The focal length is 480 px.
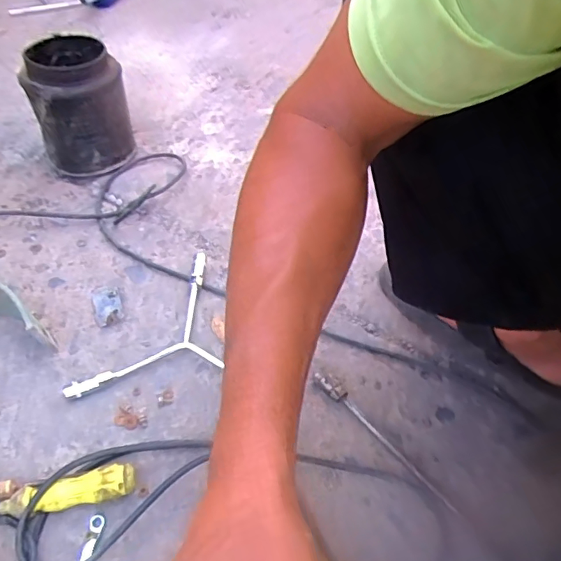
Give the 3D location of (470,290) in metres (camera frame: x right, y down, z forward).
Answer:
(0.205, 0.011, 0.524)

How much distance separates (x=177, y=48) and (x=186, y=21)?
0.588 feet

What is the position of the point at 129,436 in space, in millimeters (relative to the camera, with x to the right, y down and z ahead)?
(-159, 164, 506)

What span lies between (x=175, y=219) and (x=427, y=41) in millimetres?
544

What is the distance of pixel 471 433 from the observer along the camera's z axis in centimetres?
52.6

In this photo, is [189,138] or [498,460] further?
[189,138]

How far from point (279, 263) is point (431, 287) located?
0.995ft

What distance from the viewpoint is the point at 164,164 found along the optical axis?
2.681ft

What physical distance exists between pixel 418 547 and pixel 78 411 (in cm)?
36.8

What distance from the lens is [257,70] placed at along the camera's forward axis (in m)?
1.069

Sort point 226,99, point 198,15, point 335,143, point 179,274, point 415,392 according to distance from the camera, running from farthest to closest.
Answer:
point 198,15
point 226,99
point 179,274
point 415,392
point 335,143

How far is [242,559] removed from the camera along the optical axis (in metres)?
0.201

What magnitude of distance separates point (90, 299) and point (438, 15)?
0.524m

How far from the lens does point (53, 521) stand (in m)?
0.438

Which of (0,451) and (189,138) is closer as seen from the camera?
(0,451)

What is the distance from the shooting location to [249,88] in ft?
3.338

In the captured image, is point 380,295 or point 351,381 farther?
point 380,295

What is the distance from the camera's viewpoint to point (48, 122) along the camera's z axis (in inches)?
27.32

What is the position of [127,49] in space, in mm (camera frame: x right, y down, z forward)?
(-339, -512, 1065)

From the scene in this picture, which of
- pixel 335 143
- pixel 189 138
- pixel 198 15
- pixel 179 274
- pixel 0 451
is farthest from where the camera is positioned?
pixel 198 15

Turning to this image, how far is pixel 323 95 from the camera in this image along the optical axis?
0.979 feet

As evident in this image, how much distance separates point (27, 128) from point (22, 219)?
0.878ft

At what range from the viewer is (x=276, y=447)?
9.08 inches
